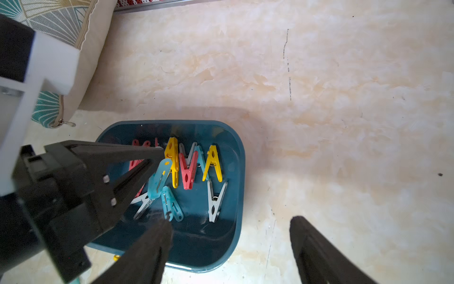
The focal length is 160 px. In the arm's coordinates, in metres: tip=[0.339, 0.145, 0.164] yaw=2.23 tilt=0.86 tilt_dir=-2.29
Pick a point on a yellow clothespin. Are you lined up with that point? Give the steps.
Yellow clothespin: at (171, 153)
Spot straight below the gripper: (250, 216)
Offset right in the picture: about -0.124 m
Offset up in the picture: about 0.088 m
Picture right, in the arm's axes = (cos(yaw), sin(yaw)) = (cos(2.23), sin(2.23)) = (-0.612, 0.790)
Picture up, in the arm's axes = (-sin(yaw), cos(yaw)) = (-0.790, -0.612)
Move = offset right * picture right + offset up * picture up = -0.124 * (-0.612, 0.790) + 0.088 * (-0.790, -0.612) = (0.006, -0.152) m
New position = tip + move = (0.339, 0.145) + (0.006, -0.152) = (0.345, -0.007) m
Length of the move = sqrt(0.006^2 + (-0.152)^2) = 0.152 m
Lined up (within 0.02 m)? 0.152 >= 0.02, so no
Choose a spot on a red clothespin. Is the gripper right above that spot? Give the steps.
Red clothespin: at (188, 173)
Spot straight below the gripper: (250, 216)
Offset right in the picture: about -0.090 m
Offset up in the picture: about 0.057 m
Picture right, in the arm's axes = (cos(yaw), sin(yaw)) = (cos(2.23), sin(2.23)) = (-0.612, 0.790)
Picture up, in the arm's axes = (-sin(yaw), cos(yaw)) = (-0.790, -0.612)
Move = offset right * picture right + offset up * picture up = -0.090 * (-0.612, 0.790) + 0.057 * (-0.790, -0.612) = (0.010, -0.106) m
New position = tip + move = (0.339, 0.145) + (0.010, -0.106) = (0.349, 0.039) m
Length of the move = sqrt(0.010^2 + (-0.106)^2) = 0.106 m
Lined up (within 0.02 m)? 0.106 >= 0.02, so no
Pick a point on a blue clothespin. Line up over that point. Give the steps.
Blue clothespin: at (171, 207)
Spot straight below the gripper: (250, 216)
Offset right in the picture: about -0.120 m
Offset up in the picture: about 0.011 m
Picture right, in the arm's axes = (cos(yaw), sin(yaw)) = (cos(2.23), sin(2.23)) = (-0.612, 0.790)
Picture up, in the arm's axes = (-sin(yaw), cos(yaw)) = (-0.790, -0.612)
Move = offset right * picture right + offset up * picture up = -0.120 * (-0.612, 0.790) + 0.011 * (-0.790, -0.612) = (0.065, -0.102) m
New position = tip + move = (0.339, 0.145) + (0.065, -0.102) = (0.404, 0.043) m
Length of the move = sqrt(0.065^2 + (-0.102)^2) = 0.121 m
Lined up already (within 0.02 m)? 0.121 >= 0.02, so no
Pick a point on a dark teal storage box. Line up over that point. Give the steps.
Dark teal storage box: at (205, 241)
Spot straight below the gripper: (250, 216)
Offset right in the picture: about -0.065 m
Offset up in the picture: about -0.032 m
Picture right, in the arm's axes = (cos(yaw), sin(yaw)) = (cos(2.23), sin(2.23)) = (-0.612, 0.790)
Picture up, in the arm's axes = (-sin(yaw), cos(yaw)) = (-0.790, -0.612)
Move = offset right * picture right + offset up * picture up = -0.065 * (-0.612, 0.790) + (-0.032) * (-0.790, -0.612) = (0.065, -0.032) m
New position = tip + move = (0.339, 0.145) + (0.065, -0.032) = (0.404, 0.113) m
Length of the move = sqrt(0.065^2 + (-0.032)^2) = 0.072 m
Lined up already (within 0.02 m)? 0.072 >= 0.02, so no
